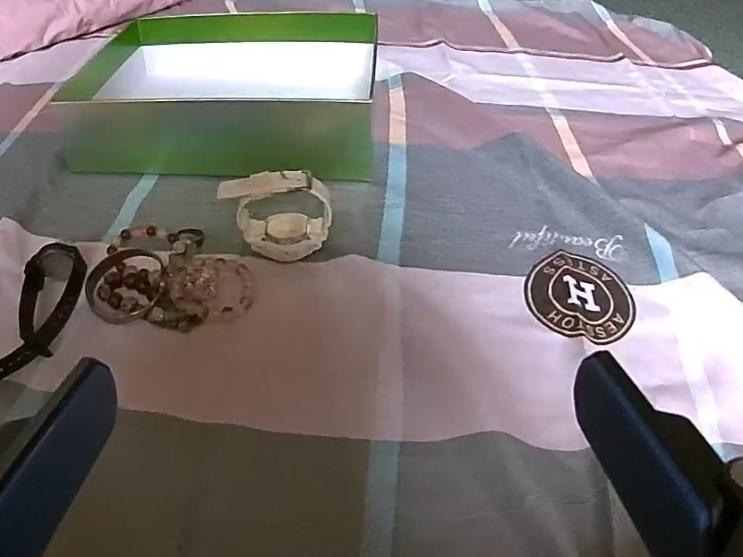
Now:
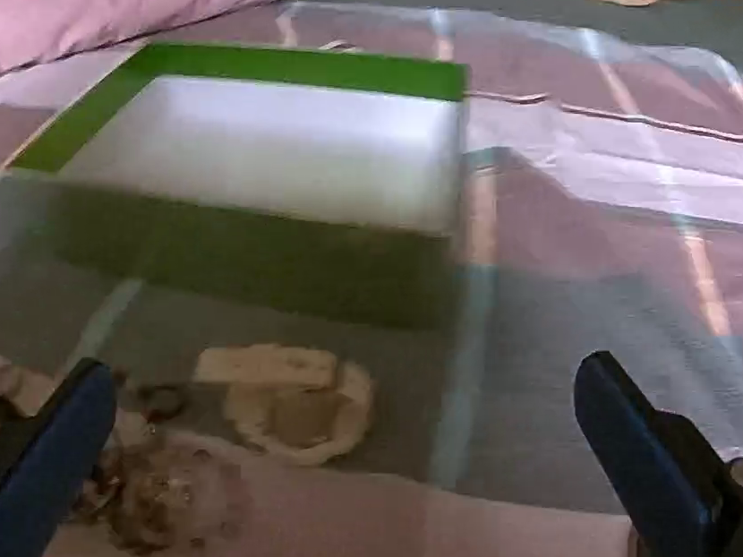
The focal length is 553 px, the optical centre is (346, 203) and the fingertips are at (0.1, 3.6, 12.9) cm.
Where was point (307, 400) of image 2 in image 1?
[293, 203]
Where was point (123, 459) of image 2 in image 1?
[166, 269]
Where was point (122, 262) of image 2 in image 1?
[139, 165]
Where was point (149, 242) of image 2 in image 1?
[159, 147]
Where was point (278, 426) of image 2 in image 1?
[273, 231]
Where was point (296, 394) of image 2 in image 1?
[286, 196]
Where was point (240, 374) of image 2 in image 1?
[248, 191]
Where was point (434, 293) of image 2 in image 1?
[363, 158]
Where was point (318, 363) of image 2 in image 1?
[298, 174]
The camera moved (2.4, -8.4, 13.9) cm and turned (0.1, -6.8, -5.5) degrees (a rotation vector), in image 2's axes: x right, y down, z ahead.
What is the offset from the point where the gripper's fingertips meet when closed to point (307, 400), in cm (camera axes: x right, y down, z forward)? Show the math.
Same point in image 1: (293, 203)
Lens distortion: small
Corrected for the turn = (293, 203) rotated by (-0.1, 6.8, 5.5) degrees = (359, 202)
Disparity in y = 202 - 400 = -198 px
Pixels from centre = 202 - 203 = -1 px
Depth = (focal length * move down - pixels from centre * move ahead) / disparity = (553 * (-8.4) - (-1) * 13.9) / (-198) = (-4645.2 - (-13.9)) / (-198) = -4631.3 / (-198) = 23.4 cm
Right of the camera ~ -1.7 cm
Down from the camera ~ 8.7 cm
Offset = (right, down, depth) - fingertips = (-1.7, 8.7, 23.4) - (0.1, 3.6, 12.9) = (-1.8, 5.1, 10.5) cm
Between the fingers? no
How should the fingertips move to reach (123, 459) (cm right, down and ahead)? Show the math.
Same point in image 1: (166, 269)
Lens distortion: too large to triangulate
Estimated depth ~ 22.9 cm
Right of the camera ~ -10.7 cm
Down from the camera ~ 12.3 cm
Offset = (right, down, depth) - fingertips = (-10.7, 12.3, 22.9) - (0.1, 3.6, 12.9) = (-10.8, 8.7, 10.0) cm
Between the fingers? no
